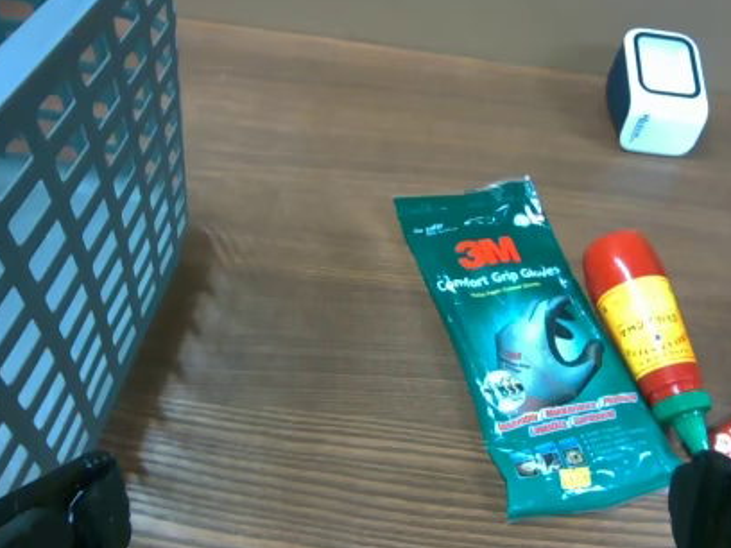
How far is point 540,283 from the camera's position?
1.570 feet

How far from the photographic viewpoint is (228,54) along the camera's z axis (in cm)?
68.1

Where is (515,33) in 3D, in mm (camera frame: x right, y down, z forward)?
(183, -294, 695)

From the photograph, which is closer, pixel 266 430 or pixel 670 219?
pixel 266 430

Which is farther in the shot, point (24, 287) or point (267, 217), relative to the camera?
point (267, 217)

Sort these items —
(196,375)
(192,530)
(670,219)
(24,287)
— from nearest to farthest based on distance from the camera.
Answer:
(24,287) → (192,530) → (196,375) → (670,219)

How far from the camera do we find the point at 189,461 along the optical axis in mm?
385

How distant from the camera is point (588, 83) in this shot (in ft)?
2.324

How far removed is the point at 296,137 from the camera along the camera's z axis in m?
0.597

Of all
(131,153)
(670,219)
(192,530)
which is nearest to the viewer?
(131,153)

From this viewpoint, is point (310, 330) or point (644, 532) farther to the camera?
point (310, 330)

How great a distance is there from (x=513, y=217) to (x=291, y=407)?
0.854ft

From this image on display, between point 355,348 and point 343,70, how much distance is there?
0.373m

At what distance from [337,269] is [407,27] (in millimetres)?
373

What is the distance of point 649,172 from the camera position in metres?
0.608

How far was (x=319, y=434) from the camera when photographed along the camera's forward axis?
15.80 inches

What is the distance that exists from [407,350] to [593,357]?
0.142 m

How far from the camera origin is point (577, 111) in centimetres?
66.8

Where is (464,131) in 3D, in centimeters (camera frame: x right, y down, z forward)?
(10.9, -15.5, 62.6)

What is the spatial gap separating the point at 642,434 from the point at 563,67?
0.504 m

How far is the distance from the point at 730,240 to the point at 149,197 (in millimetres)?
529

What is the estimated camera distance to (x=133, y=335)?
386 millimetres

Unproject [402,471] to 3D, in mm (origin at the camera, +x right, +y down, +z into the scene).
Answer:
(25, 133, 389)
